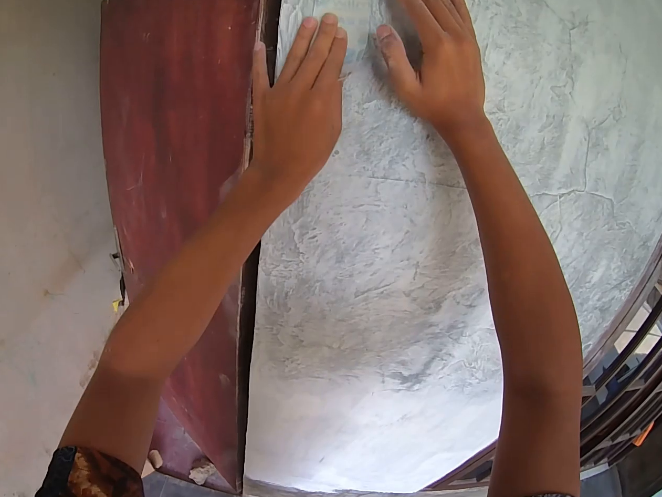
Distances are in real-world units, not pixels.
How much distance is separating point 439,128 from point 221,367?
1.933 feet

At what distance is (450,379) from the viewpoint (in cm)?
51.5

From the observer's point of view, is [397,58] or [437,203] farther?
[437,203]

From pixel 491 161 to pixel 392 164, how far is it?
109 millimetres

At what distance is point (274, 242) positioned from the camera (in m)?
0.390

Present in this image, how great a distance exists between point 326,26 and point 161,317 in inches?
11.83

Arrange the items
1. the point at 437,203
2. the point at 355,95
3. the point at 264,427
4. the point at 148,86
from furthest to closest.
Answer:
the point at 264,427
the point at 148,86
the point at 437,203
the point at 355,95

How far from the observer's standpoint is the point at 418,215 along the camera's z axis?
0.356m

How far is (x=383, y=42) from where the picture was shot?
0.742 feet

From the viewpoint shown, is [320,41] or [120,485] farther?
[320,41]

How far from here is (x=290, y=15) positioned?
0.809 feet

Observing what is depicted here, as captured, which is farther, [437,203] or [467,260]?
[467,260]

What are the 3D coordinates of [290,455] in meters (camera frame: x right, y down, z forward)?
(-0.090, 0.568, 0.750)

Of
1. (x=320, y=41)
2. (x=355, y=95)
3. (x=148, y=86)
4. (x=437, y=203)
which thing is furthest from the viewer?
(x=148, y=86)

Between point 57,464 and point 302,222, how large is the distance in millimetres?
353

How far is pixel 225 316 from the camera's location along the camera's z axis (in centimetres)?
50.0

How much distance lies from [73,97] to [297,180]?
1260 mm

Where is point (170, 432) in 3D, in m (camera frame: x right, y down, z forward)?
(-0.782, 0.956, 1.303)

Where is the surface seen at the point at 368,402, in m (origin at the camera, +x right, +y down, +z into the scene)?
(0.080, 0.291, 0.563)

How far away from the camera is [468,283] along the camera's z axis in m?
0.405

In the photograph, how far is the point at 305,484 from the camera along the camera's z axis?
0.905 m

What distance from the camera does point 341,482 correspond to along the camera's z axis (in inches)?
33.66

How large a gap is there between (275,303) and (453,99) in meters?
0.339
